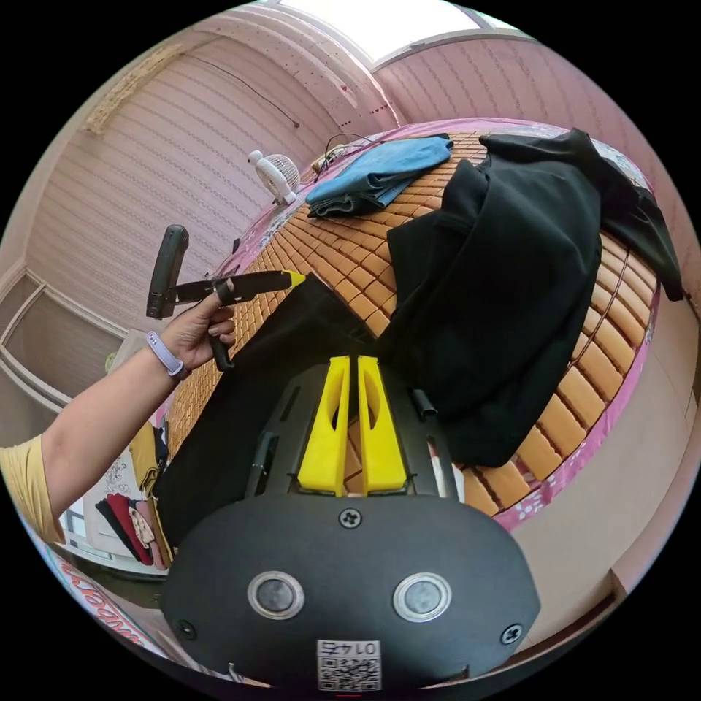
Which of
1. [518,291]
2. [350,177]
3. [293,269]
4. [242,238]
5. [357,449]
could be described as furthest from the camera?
[242,238]

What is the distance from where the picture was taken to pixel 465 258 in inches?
3.44

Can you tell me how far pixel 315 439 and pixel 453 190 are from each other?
0.471 feet

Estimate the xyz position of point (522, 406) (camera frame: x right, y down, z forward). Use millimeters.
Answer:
(98, 28, 91)

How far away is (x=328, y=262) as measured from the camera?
29.1 cm

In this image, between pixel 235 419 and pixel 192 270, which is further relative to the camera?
pixel 192 270

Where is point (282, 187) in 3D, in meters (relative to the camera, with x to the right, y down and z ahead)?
(-0.286, -0.707, 0.648)

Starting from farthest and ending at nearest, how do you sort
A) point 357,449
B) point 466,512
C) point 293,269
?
point 293,269, point 357,449, point 466,512

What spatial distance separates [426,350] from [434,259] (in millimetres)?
55

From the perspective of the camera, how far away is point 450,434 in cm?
11.5

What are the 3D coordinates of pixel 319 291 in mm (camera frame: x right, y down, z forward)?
(-42, -86, 258)

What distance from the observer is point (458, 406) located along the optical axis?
11.3cm

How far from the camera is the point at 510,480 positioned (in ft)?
0.28

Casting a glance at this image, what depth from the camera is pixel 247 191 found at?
115.3 cm

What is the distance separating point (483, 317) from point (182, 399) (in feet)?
3.07

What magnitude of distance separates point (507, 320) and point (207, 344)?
30.3 cm

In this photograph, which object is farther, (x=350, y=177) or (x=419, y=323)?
(x=350, y=177)

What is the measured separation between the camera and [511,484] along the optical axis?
85 mm

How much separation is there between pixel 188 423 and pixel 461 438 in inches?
28.22

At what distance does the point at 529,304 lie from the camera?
0.09 m

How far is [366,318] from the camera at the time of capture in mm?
201

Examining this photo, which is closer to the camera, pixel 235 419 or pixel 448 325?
pixel 448 325

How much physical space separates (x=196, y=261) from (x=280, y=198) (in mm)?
1114
